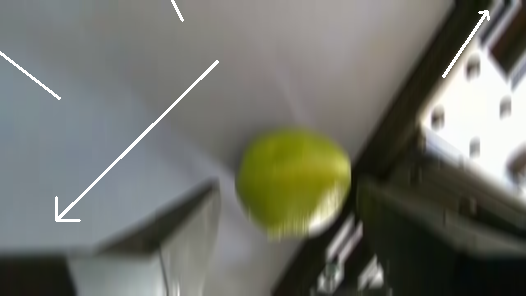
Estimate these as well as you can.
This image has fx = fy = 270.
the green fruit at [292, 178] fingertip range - 7mm.
